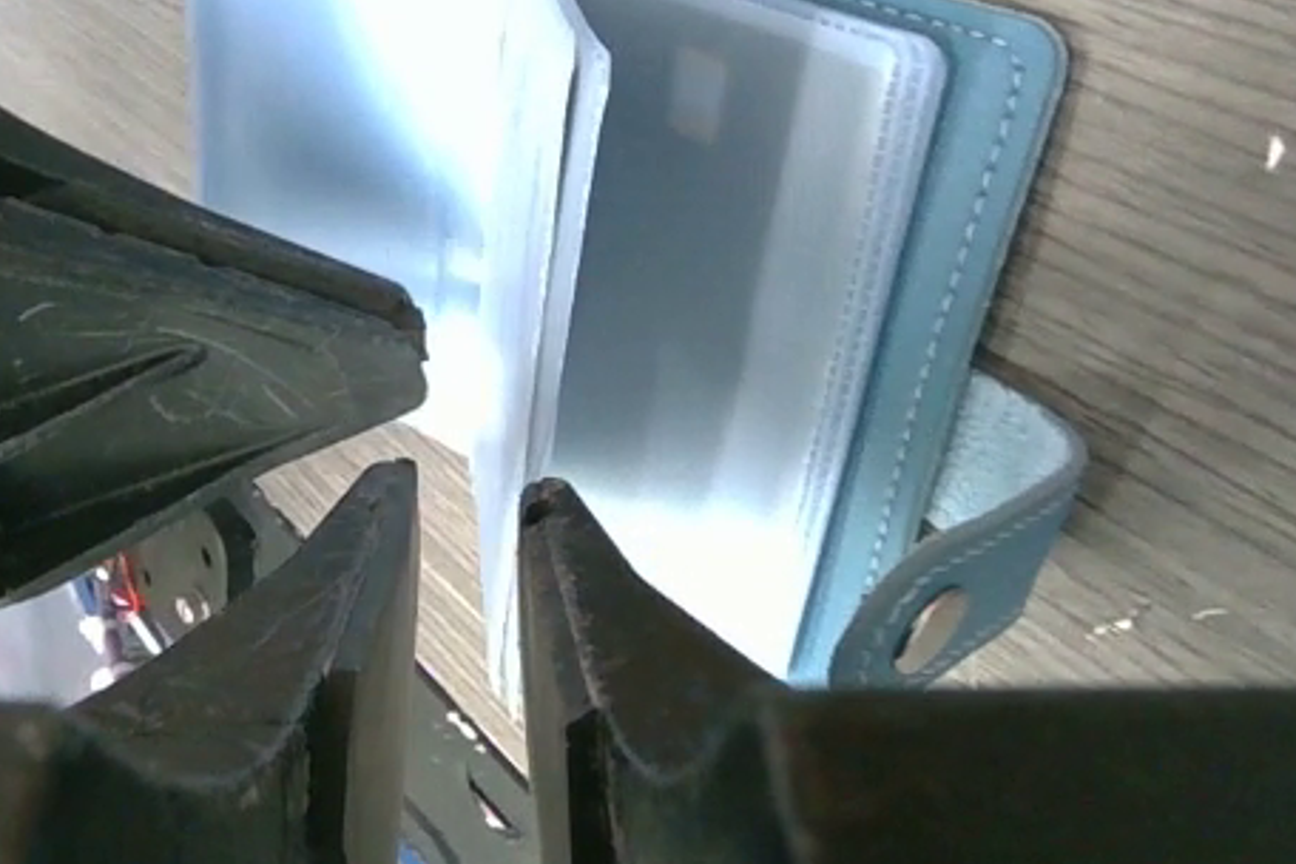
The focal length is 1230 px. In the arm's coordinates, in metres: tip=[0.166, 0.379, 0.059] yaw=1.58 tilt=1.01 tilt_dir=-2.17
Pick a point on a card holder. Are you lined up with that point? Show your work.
Card holder: pixel (666, 137)
Going straight down, the gripper lands at: (715, 412)
Offset right in the image ≈ -0.010 m
Offset up in the image ≈ 0.038 m
Image right, in the arm's axes = (cos(yaw), sin(yaw)) = (cos(1.58), sin(1.58)) = (-0.009, 1.000)
Image up, in the arm's axes = (-sin(yaw), cos(yaw)) = (-1.000, -0.009)
Move = offset right · image right + offset up · image up = -0.010 · (-0.009, 1.000) + 0.038 · (-1.000, -0.009) = (-0.038, -0.010) m
Target = tip + move = (0.166, 0.379) + (-0.038, -0.010) = (0.128, 0.369) m
Length of the move = √((-0.038)² + (-0.010)²) = 0.039 m
Lined up (within 0.02 m)? 0.039 ≥ 0.02, so no
